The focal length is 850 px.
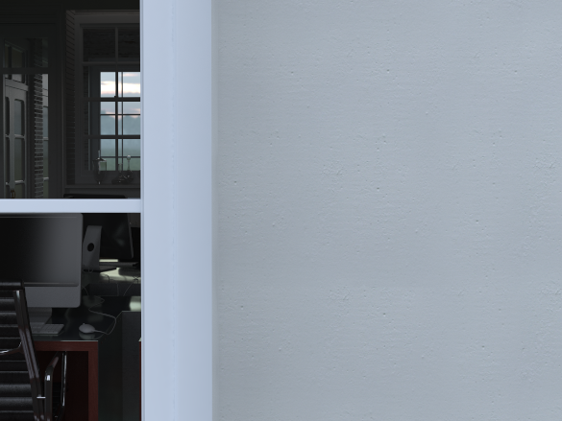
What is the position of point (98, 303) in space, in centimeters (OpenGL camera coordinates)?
(-91, -46, -420)

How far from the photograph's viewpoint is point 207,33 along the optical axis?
1.36m

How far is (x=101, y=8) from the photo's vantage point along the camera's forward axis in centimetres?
687

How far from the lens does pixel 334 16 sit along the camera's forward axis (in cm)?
150

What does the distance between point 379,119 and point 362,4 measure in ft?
0.68

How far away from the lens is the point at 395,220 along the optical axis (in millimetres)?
1534

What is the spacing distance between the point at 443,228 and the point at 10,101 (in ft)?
22.3

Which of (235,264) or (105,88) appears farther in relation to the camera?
(105,88)

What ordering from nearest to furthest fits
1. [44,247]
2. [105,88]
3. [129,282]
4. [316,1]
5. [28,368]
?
[316,1]
[28,368]
[44,247]
[129,282]
[105,88]

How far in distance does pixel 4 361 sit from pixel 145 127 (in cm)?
211

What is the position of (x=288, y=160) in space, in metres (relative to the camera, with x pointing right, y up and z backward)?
(0.01, 0.09, -1.52)

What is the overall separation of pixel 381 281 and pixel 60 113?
579 centimetres

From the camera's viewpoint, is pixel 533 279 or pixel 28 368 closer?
pixel 533 279

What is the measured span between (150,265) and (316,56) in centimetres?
47

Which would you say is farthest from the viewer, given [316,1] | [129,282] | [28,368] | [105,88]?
[105,88]

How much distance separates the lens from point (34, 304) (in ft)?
12.1

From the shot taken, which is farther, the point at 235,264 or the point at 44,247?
the point at 44,247

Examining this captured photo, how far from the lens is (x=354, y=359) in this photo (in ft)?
5.08

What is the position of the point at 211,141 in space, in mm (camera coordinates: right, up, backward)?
(-103, 103, -1260)

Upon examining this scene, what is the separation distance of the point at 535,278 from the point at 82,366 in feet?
10.8

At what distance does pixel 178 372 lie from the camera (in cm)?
140

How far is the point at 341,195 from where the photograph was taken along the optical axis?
5.01 feet

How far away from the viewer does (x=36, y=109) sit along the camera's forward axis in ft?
27.6
